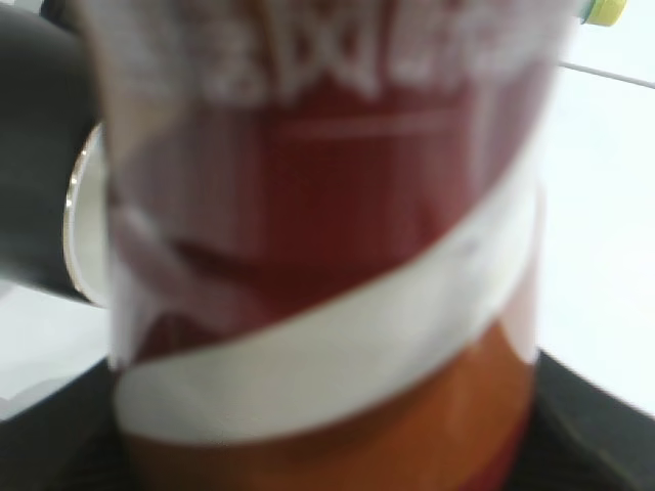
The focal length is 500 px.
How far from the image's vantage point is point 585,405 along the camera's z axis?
7.3 centimetres

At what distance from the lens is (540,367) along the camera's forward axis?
85 mm

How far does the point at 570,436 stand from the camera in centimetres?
6.5

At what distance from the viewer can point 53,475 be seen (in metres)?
0.057

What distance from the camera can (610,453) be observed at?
60 mm

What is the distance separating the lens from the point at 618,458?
0.059 m

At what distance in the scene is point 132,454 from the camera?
7.2 centimetres

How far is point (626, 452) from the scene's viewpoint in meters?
0.060

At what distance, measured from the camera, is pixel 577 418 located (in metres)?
0.069
